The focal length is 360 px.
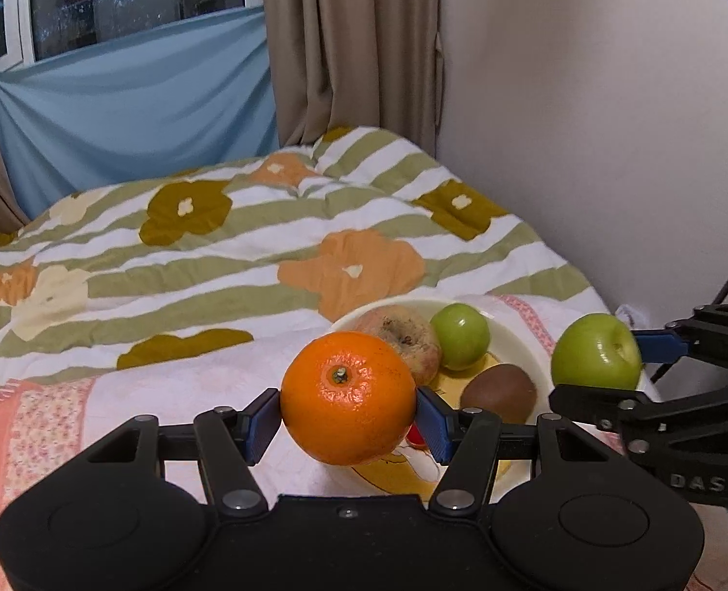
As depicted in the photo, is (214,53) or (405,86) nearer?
(214,53)

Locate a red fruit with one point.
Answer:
[415, 435]

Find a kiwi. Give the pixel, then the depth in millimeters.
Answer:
(498, 392), 246 millimeters

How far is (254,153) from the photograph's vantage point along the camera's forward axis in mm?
1329

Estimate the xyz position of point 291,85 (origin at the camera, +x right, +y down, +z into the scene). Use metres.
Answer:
(-0.234, -0.705, 1.049)

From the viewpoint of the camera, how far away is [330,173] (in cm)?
105.8

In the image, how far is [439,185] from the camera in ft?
3.10

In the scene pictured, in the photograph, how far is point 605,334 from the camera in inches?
5.73

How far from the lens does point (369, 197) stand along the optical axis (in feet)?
2.73

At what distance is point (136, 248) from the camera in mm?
735

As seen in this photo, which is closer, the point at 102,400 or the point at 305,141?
the point at 102,400

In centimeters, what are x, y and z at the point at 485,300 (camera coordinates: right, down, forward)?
(13.5, 0.4, 38.9)

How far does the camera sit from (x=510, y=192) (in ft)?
3.58

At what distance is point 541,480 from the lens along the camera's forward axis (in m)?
0.06

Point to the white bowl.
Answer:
(510, 336)

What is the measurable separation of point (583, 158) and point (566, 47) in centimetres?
31.4

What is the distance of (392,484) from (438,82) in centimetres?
138.3

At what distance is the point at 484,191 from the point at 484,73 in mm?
428

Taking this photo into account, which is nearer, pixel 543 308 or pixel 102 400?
pixel 102 400

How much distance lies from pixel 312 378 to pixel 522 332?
0.28m

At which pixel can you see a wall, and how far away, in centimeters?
(598, 123), 69.2 centimeters
